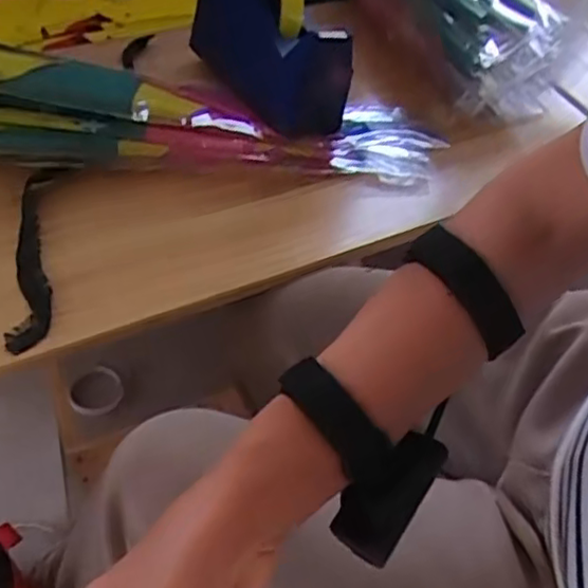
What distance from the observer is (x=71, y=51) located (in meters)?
0.788

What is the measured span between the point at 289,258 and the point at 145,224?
131 mm

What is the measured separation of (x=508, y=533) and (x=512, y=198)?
21.1 cm

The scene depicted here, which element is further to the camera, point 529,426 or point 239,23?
point 239,23

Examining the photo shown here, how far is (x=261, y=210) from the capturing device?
630 millimetres

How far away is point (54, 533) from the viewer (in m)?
0.871

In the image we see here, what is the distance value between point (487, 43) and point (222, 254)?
330 millimetres

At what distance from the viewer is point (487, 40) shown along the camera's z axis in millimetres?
676

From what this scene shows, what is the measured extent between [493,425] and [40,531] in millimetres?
628

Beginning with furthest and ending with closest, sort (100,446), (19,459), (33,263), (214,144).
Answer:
(19,459) > (100,446) > (214,144) > (33,263)

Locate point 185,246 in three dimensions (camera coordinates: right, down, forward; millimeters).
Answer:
(-95, -41, 603)

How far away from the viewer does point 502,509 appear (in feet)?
1.439

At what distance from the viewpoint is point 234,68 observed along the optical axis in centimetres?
74.0

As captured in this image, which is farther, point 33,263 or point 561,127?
point 561,127

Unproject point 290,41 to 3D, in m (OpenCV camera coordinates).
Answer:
(-0.003, -0.226, 0.616)

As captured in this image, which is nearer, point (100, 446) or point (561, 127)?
point (561, 127)

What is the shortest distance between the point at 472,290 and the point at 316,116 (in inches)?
14.03

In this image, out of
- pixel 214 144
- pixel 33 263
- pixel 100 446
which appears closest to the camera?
pixel 33 263

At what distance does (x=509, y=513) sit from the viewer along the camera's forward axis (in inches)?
17.12

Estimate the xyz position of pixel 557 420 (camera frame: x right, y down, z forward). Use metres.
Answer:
(0.173, 0.083, 0.453)

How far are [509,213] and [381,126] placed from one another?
36.9 centimetres

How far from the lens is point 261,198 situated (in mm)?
635

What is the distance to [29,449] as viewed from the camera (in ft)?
3.323
